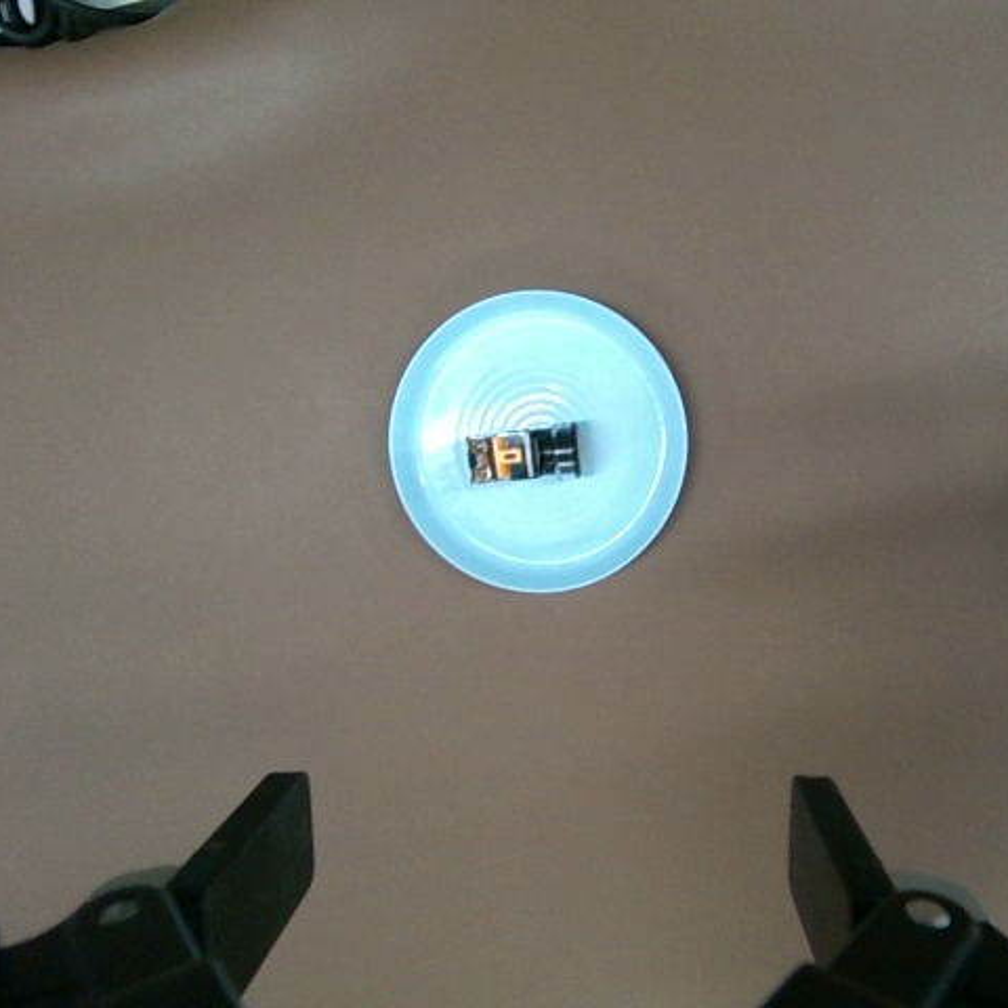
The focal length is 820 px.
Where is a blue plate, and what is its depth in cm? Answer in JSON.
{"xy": [528, 358], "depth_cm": 50.6}
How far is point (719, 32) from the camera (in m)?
0.481
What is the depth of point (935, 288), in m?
0.489
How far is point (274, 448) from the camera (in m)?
0.533
